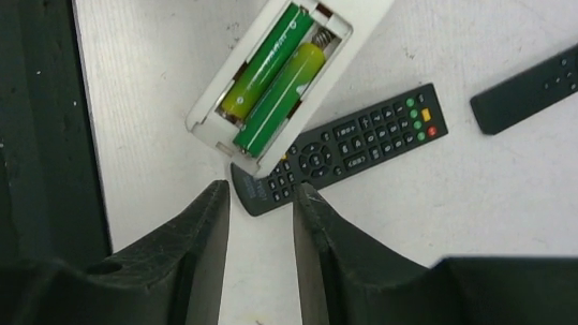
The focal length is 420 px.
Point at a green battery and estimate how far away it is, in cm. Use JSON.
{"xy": [295, 23], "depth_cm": 13.9}
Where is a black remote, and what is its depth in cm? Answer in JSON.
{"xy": [330, 152], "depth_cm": 33.2}
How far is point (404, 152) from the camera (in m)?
0.348
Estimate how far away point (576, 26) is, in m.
0.385
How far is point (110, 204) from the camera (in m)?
0.330
